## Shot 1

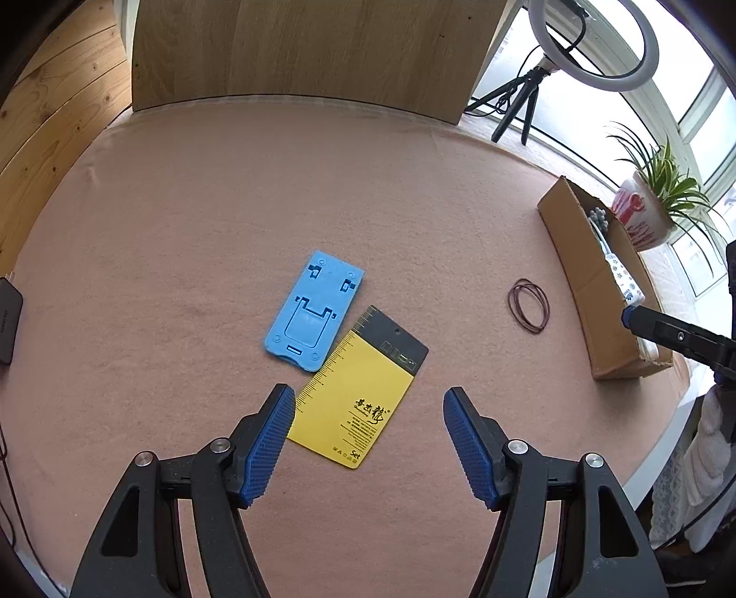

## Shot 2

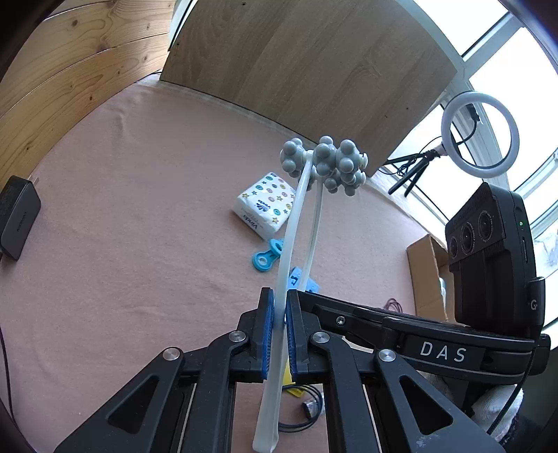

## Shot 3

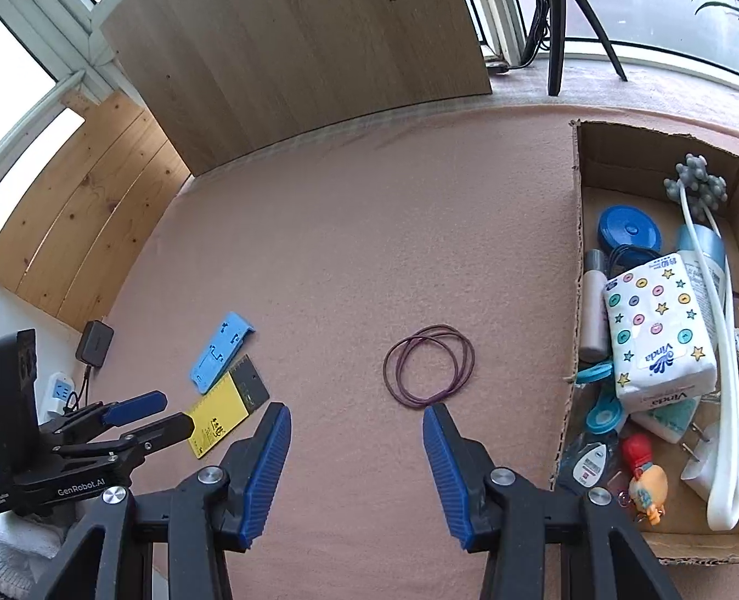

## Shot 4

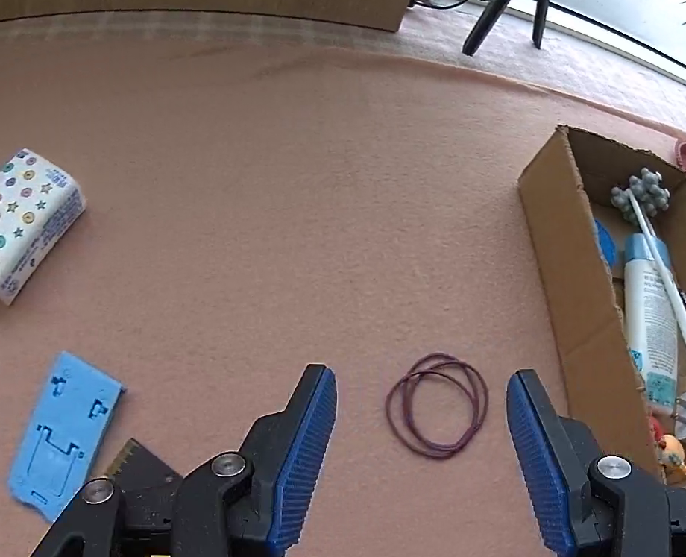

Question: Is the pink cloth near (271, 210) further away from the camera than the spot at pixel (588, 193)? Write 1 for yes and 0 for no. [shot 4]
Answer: 0

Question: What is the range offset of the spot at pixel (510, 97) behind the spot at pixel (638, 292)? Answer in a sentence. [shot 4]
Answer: Relative to the spot at pixel (638, 292), the spot at pixel (510, 97) is further back by 5.0 in.

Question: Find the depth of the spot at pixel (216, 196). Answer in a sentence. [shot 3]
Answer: In camera coordinates, the spot at pixel (216, 196) has a depth of 18.7 in.

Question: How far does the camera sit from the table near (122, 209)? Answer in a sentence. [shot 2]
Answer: From where the picture was taken, the table near (122, 209) is about 6.4 in away.

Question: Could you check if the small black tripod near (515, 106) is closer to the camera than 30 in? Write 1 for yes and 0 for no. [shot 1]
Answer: 1

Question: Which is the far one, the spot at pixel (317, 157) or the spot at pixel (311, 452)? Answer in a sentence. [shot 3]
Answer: Between the spot at pixel (317, 157) and the spot at pixel (311, 452), the greater distance from the camera belongs to the spot at pixel (317, 157).

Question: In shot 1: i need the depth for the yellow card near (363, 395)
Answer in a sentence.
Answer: The depth at the yellow card near (363, 395) is 6.2 in.

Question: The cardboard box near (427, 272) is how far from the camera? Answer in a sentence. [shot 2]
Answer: The camera sees the cardboard box near (427, 272) at a depth of 13.4 in.

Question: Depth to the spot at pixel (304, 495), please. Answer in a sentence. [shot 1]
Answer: The distance from the camera to the spot at pixel (304, 495) comes out to 5.0 in.

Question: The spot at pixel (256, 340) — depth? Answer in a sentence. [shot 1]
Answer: The estimated depth of the spot at pixel (256, 340) from the camera is 6.2 in.

